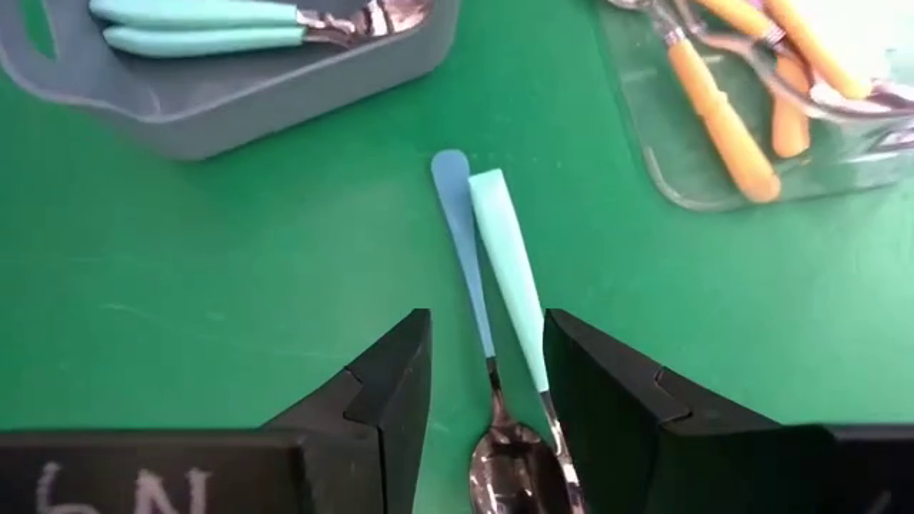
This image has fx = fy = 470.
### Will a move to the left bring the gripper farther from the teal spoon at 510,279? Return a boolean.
True

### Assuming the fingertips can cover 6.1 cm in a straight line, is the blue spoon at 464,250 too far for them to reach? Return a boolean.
True

